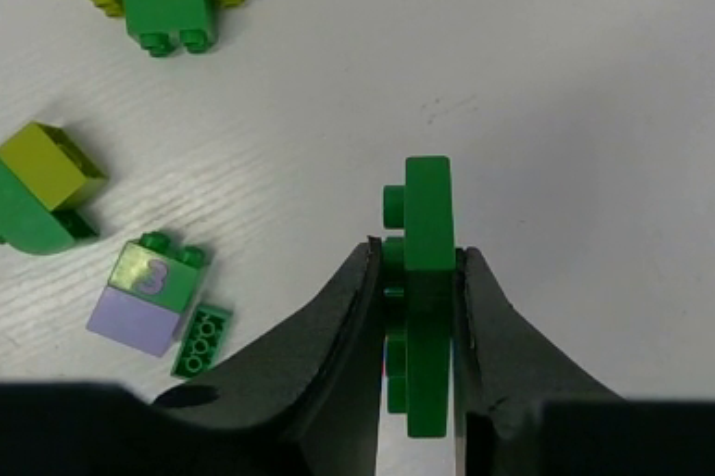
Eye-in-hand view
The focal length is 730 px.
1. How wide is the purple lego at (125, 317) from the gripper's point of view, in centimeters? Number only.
1.8
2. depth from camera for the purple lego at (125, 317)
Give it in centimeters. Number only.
28.7
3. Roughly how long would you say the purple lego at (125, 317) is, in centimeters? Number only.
3.2
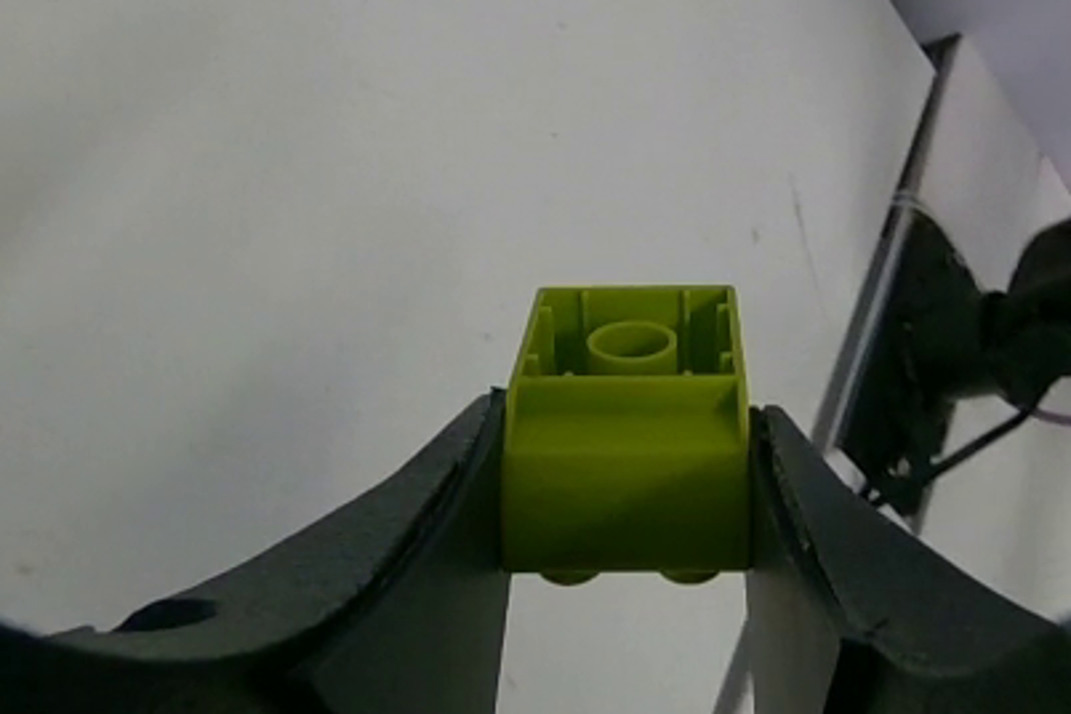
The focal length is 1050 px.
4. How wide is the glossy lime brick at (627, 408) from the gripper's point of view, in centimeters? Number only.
3.0
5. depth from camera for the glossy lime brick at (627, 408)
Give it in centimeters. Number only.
13.4
